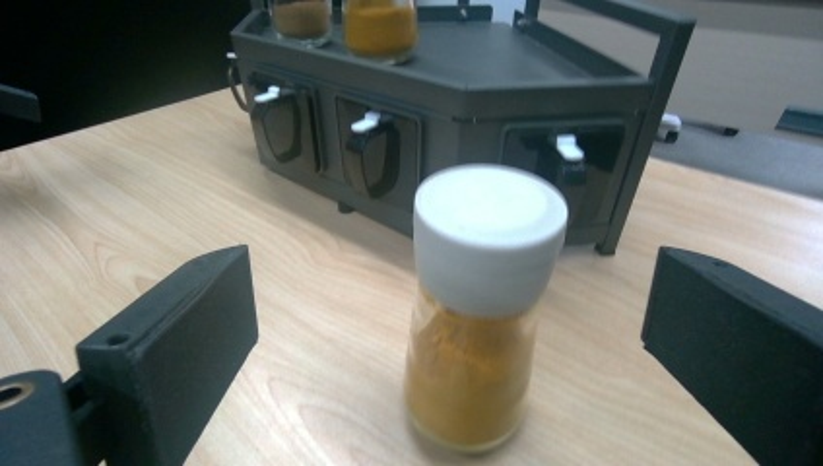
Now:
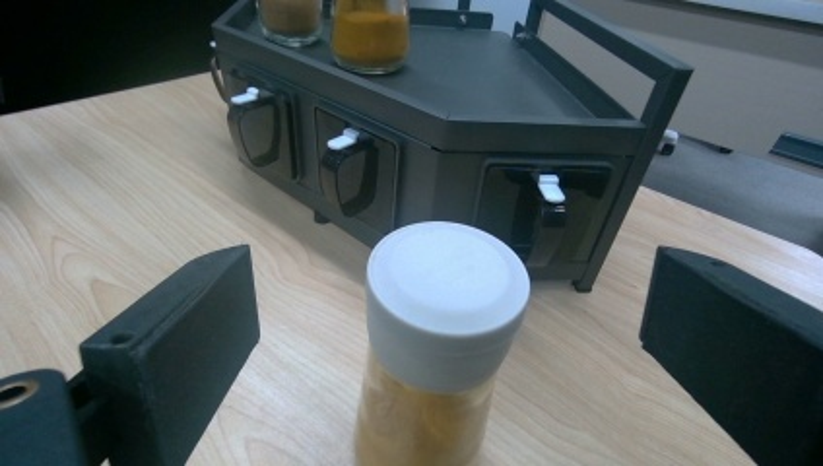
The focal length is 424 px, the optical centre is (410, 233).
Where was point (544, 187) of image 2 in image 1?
[562, 147]
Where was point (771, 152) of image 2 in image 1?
[777, 127]
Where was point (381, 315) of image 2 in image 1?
[432, 241]
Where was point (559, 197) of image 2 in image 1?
[578, 154]
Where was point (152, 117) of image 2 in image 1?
[173, 133]
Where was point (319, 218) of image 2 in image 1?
[343, 208]
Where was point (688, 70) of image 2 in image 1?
[690, 24]
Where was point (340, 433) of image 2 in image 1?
[388, 395]
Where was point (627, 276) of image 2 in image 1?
[649, 239]
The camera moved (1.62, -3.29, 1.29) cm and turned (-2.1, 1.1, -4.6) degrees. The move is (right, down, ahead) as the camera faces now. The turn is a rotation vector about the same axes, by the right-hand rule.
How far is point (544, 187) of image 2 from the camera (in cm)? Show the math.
Same point in image 1: (562, 147)
Lens distortion: small
Corrected for the turn = (562, 147) rotated by (2.1, -1.1, 4.6) degrees = (561, 144)
Parallax in y = 144 - 187 = -43 px
Pixels from centre = 144 - 233 = -89 px
Depth = (focal length * move down - pixels from centre * move ahead) / parallax = (424 * (-3.29) - (-89) * 1.29) / (-43) = (-1394.96 - (-114.81)) / (-43) = -1280.15 / (-43) = 29.8 cm
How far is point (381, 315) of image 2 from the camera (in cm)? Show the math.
Same point in image 1: (432, 241)
Lens distortion: small
Corrected for the turn = (432, 241) rotated by (2.1, -1.1, 4.6) degrees = (424, 227)
Parallax in y = 227 - 315 = -88 px
Pixels from centre = 227 - 233 = -6 px
Depth = (focal length * move down - pixels from centre * move ahead) / parallax = (424 * (-3.29) - (-6) * 1.29) / (-88) = (-1394.96 - (-7.74)) / (-88) = -1387.22 / (-88) = 15.8 cm
